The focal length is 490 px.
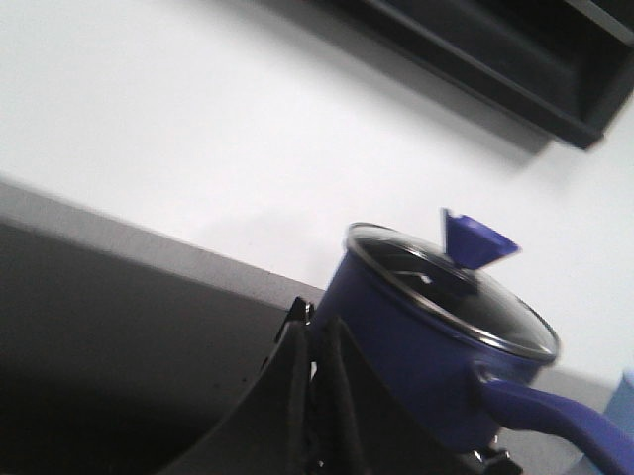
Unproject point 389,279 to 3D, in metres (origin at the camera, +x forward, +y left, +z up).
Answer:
(0.311, -0.046, -0.039)

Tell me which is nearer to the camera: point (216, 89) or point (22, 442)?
point (22, 442)

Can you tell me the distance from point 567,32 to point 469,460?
1.531ft

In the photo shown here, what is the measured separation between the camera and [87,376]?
0.332m

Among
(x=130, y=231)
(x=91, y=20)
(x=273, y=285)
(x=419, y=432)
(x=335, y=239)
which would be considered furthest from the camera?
(x=335, y=239)

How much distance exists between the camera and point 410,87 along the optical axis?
1.895ft

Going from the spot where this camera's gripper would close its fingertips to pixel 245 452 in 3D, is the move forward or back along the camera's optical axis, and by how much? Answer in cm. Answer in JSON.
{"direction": "back", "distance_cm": 5.7}

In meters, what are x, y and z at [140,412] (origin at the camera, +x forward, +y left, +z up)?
(0.324, 0.117, -0.128)

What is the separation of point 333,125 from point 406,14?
0.481ft

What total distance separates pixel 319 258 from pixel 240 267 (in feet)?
0.348

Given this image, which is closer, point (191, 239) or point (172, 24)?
point (172, 24)

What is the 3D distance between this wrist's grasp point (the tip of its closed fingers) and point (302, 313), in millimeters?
238

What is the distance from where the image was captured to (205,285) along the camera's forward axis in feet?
1.692

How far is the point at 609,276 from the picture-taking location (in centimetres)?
74.2

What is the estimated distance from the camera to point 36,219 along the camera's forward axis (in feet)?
1.582

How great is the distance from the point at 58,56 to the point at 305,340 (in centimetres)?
51.1

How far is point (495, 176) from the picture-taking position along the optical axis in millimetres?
643

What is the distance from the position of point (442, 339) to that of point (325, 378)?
223mm

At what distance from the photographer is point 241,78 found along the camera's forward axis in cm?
53.5

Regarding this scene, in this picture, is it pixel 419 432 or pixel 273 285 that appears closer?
pixel 419 432

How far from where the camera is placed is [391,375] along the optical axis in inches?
12.16

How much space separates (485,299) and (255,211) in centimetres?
32.7

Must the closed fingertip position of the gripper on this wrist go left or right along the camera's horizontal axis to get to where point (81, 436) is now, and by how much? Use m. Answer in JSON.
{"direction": "left", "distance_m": 0.137}

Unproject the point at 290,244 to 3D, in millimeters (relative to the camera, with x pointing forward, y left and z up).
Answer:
(623, 34, -35)

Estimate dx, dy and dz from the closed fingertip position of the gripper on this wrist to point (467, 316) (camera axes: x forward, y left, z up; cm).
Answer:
(18.5, -9.2, -2.7)

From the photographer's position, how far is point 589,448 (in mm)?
215

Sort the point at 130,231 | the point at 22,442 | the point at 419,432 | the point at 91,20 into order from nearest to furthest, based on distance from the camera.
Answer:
the point at 419,432 → the point at 22,442 → the point at 91,20 → the point at 130,231
